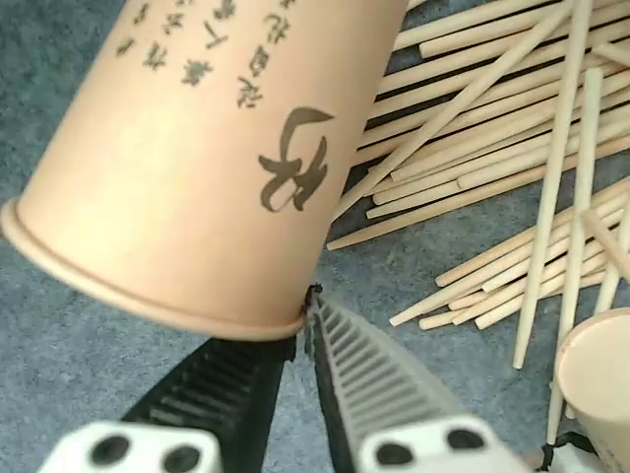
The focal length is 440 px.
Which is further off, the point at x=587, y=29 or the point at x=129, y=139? the point at x=587, y=29
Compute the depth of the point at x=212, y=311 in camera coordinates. 9.3 centimetres
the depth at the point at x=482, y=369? 23.2 centimetres
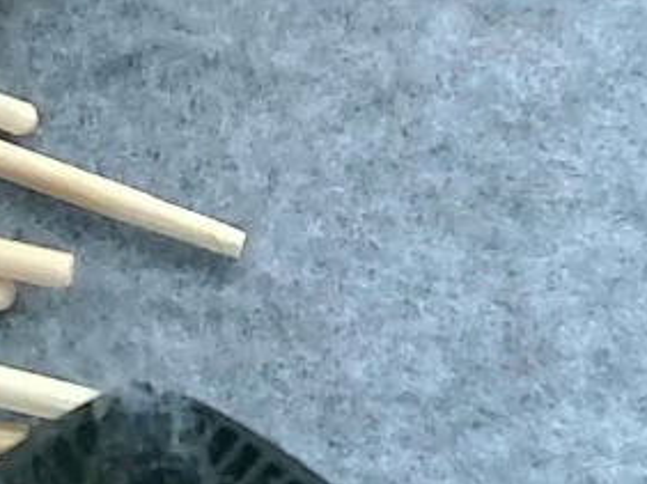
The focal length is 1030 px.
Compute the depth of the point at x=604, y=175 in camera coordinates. 17.7 centimetres
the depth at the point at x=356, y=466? 15.7 centimetres
